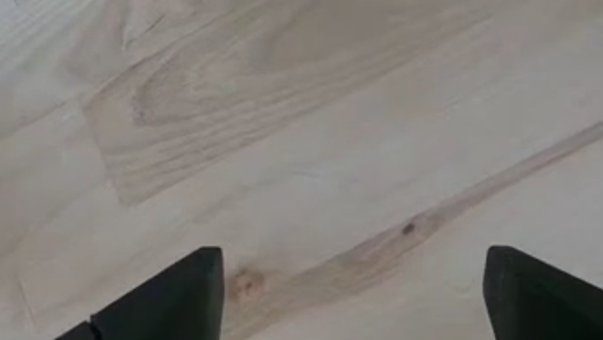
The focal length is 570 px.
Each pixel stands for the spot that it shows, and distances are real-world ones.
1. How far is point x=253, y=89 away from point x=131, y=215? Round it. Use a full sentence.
The 3D distance between point x=253, y=89 and point x=131, y=215 comes to 6 cm.
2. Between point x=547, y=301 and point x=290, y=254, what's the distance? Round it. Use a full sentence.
A string stretched from point x=547, y=301 to point x=290, y=254 would measure 11 cm.
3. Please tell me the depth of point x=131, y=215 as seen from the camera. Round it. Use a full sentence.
The estimated depth of point x=131, y=215 from the camera is 20 cm.
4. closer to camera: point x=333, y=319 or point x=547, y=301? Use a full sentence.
Looking at point x=333, y=319 and point x=547, y=301, the camera sits closer to point x=547, y=301.
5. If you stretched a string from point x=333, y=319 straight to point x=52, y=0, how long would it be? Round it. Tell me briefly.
Straight-line distance, point x=333, y=319 to point x=52, y=0: 16 cm.
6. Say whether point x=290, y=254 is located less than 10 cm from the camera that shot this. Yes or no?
No
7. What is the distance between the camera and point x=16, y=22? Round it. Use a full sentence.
The camera is separated from point x=16, y=22 by 22 cm.
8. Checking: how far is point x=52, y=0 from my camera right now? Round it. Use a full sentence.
The camera is separated from point x=52, y=0 by 22 cm.
